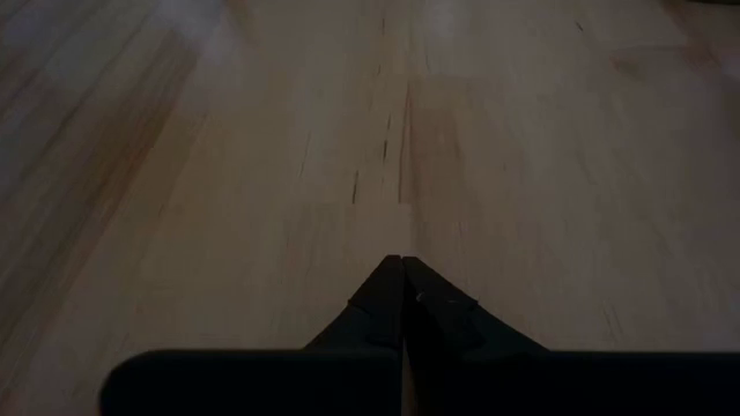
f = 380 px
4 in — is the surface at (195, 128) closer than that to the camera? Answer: no
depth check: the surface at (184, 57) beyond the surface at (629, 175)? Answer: yes
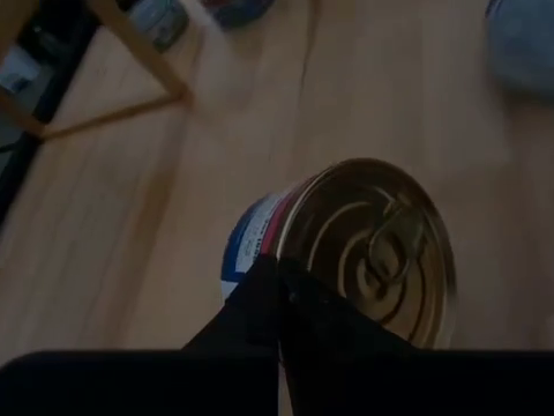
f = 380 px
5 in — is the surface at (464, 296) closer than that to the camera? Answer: no
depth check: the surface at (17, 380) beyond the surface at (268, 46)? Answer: no
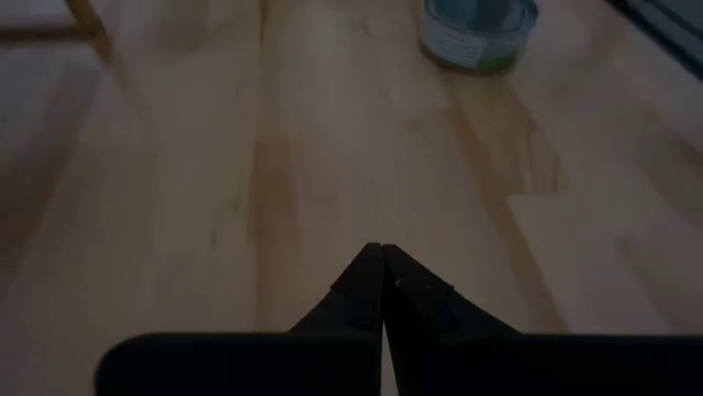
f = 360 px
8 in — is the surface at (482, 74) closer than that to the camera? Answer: no
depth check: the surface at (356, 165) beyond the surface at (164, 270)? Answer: yes
